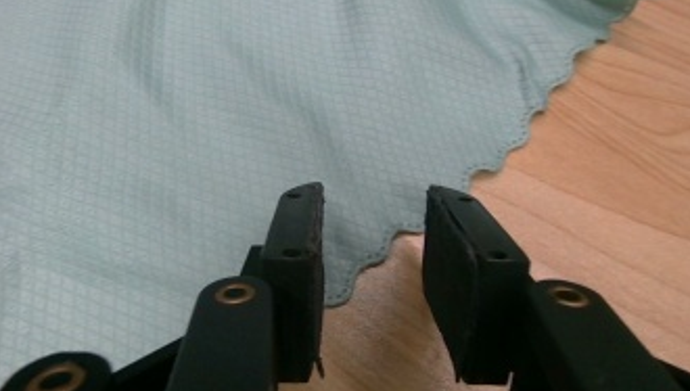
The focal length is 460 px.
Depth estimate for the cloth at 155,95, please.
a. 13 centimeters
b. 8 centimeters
a
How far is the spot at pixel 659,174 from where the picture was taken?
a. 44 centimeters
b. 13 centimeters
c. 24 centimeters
b
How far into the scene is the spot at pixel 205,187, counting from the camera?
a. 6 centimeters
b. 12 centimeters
b
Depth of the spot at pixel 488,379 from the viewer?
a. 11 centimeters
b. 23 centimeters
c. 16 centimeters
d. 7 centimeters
d
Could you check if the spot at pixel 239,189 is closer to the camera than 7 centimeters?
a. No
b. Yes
a
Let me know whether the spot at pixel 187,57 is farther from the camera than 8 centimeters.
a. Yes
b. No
a
